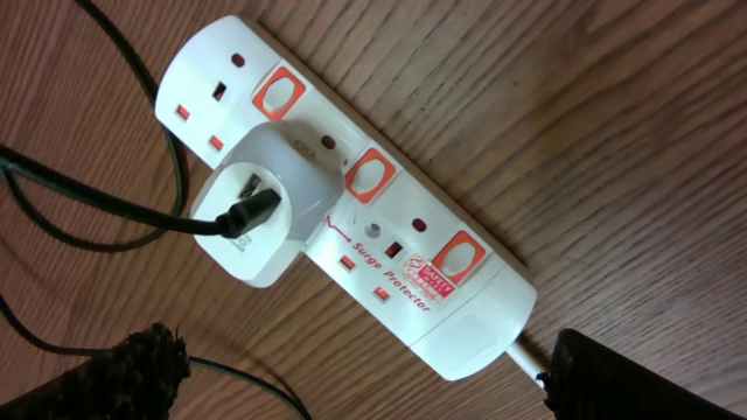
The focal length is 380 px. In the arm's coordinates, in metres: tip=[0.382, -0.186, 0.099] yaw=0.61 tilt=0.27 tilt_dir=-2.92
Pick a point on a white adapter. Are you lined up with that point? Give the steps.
White adapter: at (259, 253)
Where the gripper would land: (416, 230)
Offset right in the image ≈ -0.058 m
Offset up in the image ≈ -0.003 m
Image right, in the arm's axes = (cos(yaw), sin(yaw)) = (cos(0.61), sin(0.61)) = (0.820, 0.573)
Image up, in the arm's axes = (-sin(yaw), cos(yaw)) = (-0.573, 0.820)
Move = offset right × image right + offset up × image up = -0.058 × (0.820, 0.573) + (-0.003) × (-0.573, 0.820) = (-0.046, -0.036) m
Target = tip + move = (0.382, -0.186) + (-0.046, -0.036) = (0.336, -0.222) m
Length of the move = √((-0.046)² + (-0.036)²) = 0.058 m
Lined up (within 0.02 m)? 0.058 ≥ 0.02, so no
